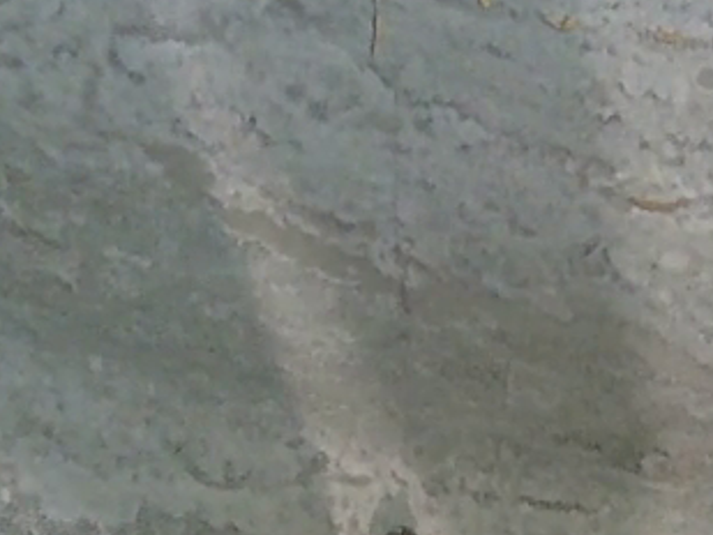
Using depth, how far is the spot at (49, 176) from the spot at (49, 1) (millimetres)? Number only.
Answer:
18
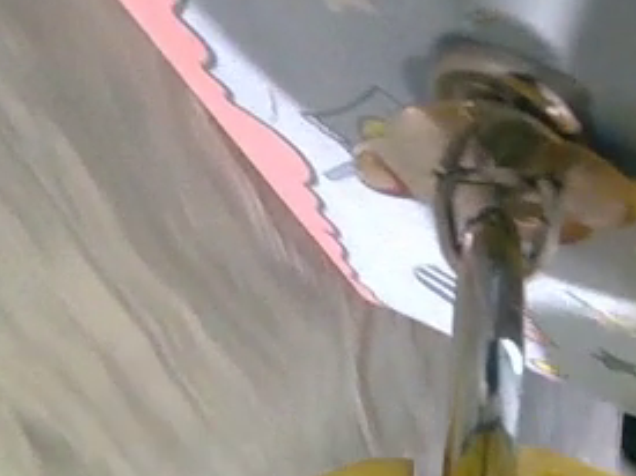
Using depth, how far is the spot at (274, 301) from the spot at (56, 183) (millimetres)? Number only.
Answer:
46
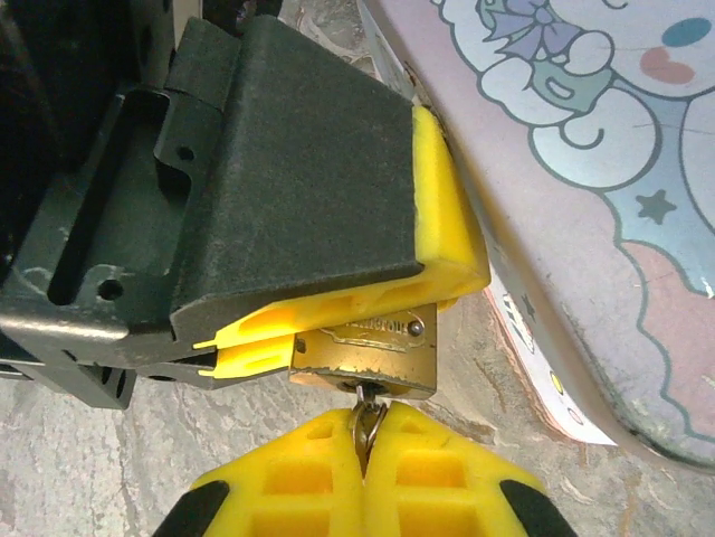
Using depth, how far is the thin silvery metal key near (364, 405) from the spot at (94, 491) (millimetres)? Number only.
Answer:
129
